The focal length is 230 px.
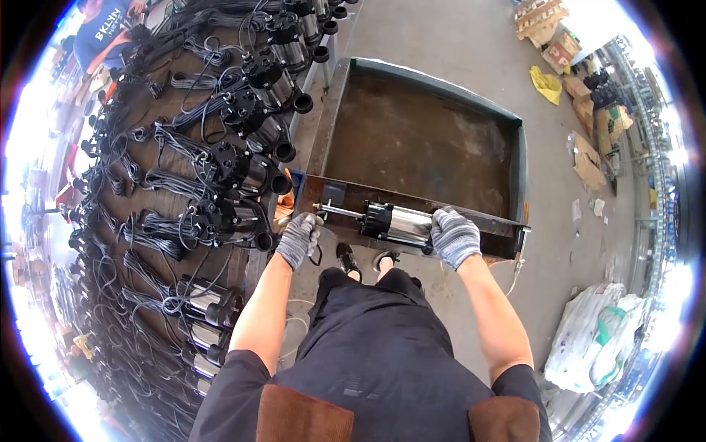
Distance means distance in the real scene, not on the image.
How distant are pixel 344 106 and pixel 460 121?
0.440 metres

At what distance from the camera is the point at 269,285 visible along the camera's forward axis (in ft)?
1.334

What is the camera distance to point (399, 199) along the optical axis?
0.597 metres

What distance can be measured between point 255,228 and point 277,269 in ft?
0.552

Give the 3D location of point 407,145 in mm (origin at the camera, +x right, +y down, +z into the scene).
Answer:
(202, -241, 712)

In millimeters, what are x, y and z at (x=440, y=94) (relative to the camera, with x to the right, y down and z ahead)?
(351, -465, 713)

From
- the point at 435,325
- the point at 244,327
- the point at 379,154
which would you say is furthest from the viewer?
the point at 379,154

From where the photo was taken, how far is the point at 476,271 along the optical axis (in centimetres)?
35.8

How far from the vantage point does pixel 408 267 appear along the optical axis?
1364 mm

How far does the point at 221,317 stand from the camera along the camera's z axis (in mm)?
461

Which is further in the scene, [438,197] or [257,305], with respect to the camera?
[438,197]

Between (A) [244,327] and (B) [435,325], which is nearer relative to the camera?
(A) [244,327]

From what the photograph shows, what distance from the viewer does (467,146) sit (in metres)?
0.726

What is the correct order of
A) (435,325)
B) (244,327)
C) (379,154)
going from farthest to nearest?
1. (379,154)
2. (435,325)
3. (244,327)

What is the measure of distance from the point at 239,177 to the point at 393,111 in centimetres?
55.2

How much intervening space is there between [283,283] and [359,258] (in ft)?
3.117

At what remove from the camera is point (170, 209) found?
1.897 feet

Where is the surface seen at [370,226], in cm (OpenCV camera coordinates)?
(5.2, 2.0, 52.1)

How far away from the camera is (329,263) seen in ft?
4.377

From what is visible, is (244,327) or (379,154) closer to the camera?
(244,327)

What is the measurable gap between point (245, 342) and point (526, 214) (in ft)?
2.976

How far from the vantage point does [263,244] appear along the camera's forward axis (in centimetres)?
58.2

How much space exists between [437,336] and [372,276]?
39.76 inches
